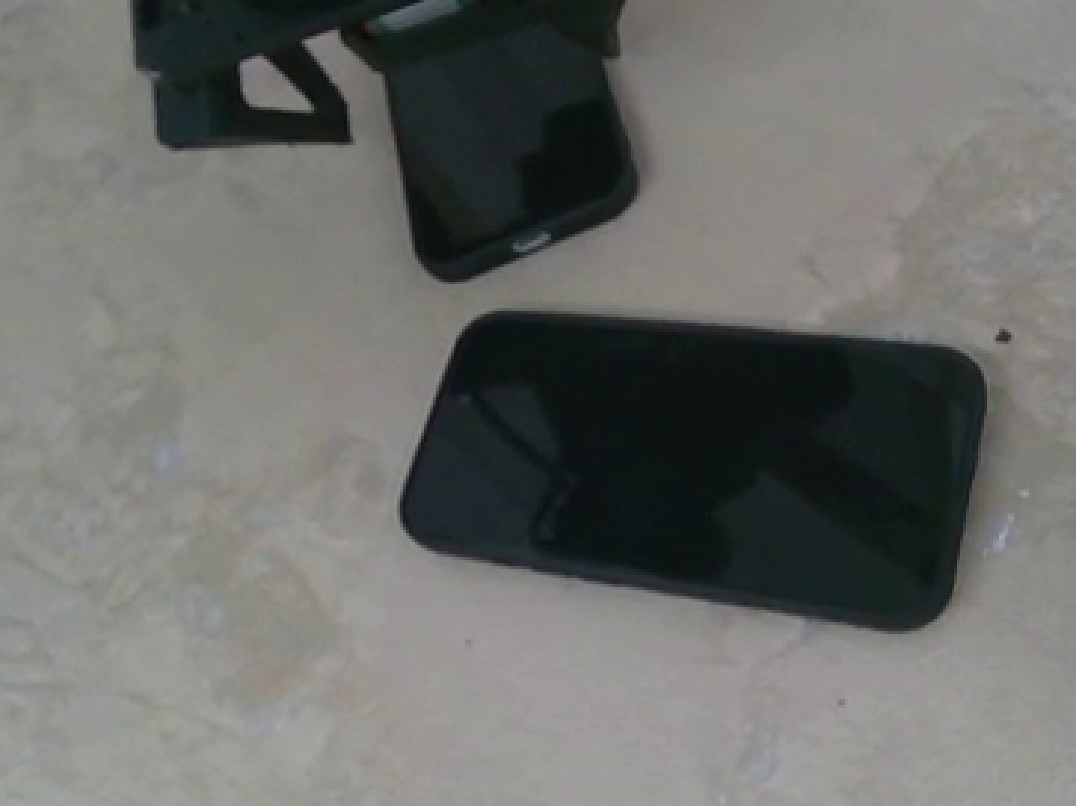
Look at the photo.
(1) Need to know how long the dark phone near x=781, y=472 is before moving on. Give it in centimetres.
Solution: Approximately 15.0cm
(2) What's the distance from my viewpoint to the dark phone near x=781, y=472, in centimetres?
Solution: Approximately 29.6cm
